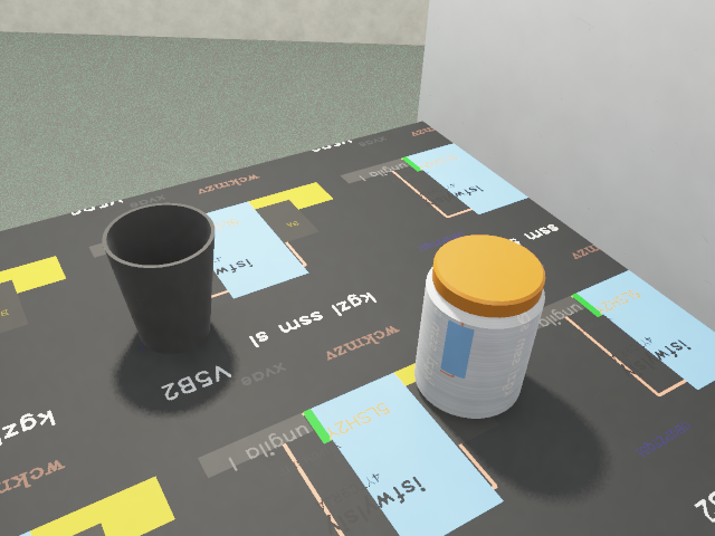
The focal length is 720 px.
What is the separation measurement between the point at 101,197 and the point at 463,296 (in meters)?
1.990

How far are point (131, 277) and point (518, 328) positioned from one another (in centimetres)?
27.9

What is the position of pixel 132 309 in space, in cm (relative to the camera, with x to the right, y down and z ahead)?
(-17.5, 3.3, 55.7)

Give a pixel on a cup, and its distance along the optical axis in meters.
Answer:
(169, 288), 0.529 meters

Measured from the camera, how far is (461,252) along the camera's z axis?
0.509 m

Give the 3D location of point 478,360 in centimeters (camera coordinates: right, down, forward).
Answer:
(8.4, 6.4, 49.8)

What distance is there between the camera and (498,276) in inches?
19.29

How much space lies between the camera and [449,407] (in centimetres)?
53.5

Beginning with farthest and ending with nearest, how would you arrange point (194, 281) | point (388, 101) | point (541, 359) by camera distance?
point (388, 101) > point (541, 359) > point (194, 281)

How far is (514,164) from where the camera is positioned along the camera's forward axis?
2.599 feet

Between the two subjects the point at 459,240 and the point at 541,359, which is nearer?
the point at 459,240

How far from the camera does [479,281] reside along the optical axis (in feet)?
1.590

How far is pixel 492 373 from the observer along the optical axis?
0.506 meters

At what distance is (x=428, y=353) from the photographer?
52.5 cm

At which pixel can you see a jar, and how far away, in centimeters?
[478, 325], 47.9 centimeters

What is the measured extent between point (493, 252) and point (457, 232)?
0.222 meters

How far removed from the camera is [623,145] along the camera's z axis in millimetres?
654

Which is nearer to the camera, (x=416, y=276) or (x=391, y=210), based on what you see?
(x=416, y=276)

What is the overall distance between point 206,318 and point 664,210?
41.1 cm
